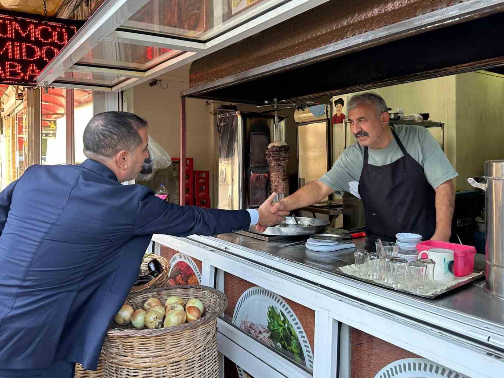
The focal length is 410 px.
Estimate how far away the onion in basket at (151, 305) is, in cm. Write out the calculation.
Edge pixels: (143, 308), (161, 301)
True span ≈ 8.8 cm
Span in the image = √((161 − 143)² + (308 − 301)²) = 19 px
Depth = focal length × true span ÷ span in the image = 410 × 8.8 ÷ 19 = 189.9 cm
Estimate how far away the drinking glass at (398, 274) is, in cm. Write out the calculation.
Edge pixels: (398, 257), (398, 288)
True span ≈ 11.8 cm
Span in the image = 288 − 257 = 31 px
Depth = focal length × true span ÷ span in the image = 410 × 11.8 ÷ 31 = 156.1 cm
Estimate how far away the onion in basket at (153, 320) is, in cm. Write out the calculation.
Edge pixels: (153, 309), (153, 328)
True span ≈ 8.3 cm
Span in the image = 328 − 309 = 19 px
Depth = focal length × true span ÷ span in the image = 410 × 8.3 ÷ 19 = 179.1 cm
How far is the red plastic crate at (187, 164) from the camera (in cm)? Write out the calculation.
Edge pixels: (170, 166), (193, 165)
True span ≈ 38.4 cm
Span in the image = √((193 − 170)² + (166 − 165)²) = 23 px
Depth = focal length × true span ÷ span in the image = 410 × 38.4 ÷ 23 = 684.5 cm
